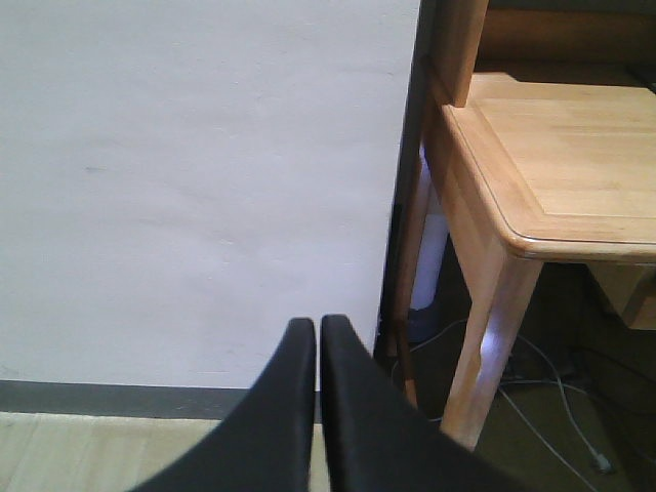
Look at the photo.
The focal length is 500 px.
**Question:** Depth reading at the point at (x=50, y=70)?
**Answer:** Maybe 26.6 inches.

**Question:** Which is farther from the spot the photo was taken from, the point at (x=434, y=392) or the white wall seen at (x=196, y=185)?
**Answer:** The point at (x=434, y=392), by depth.

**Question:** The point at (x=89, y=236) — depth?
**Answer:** It's about 33.0 inches away.

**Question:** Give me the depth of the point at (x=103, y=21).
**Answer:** The point at (x=103, y=21) sits about 25.1 inches away.

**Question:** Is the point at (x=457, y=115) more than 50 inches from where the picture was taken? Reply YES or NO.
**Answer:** NO

